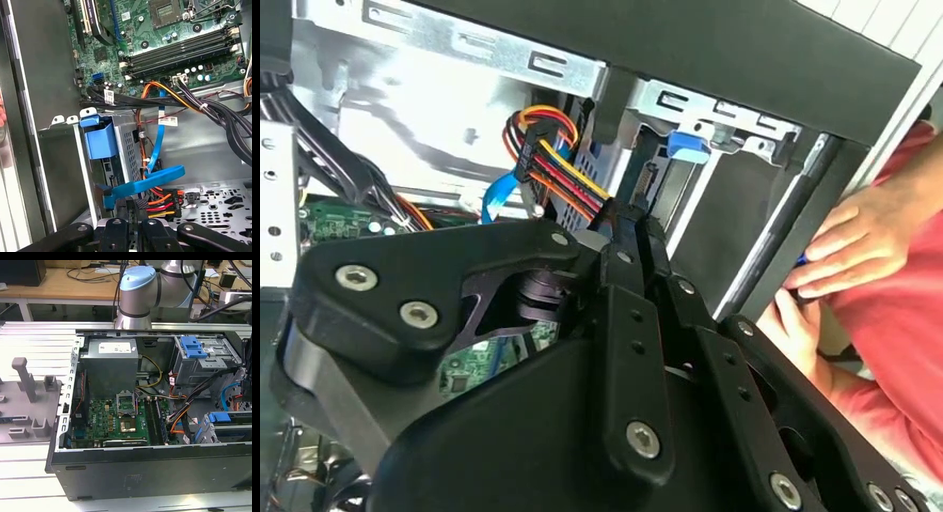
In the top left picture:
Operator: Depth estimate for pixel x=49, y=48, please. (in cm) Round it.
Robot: 28
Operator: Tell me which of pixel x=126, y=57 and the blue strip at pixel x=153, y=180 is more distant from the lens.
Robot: pixel x=126, y=57
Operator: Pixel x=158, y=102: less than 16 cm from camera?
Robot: No
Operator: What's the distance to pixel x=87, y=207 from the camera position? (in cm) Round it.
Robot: 30
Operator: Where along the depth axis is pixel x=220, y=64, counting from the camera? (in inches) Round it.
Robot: 11
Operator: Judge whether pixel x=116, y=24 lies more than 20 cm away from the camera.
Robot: Yes
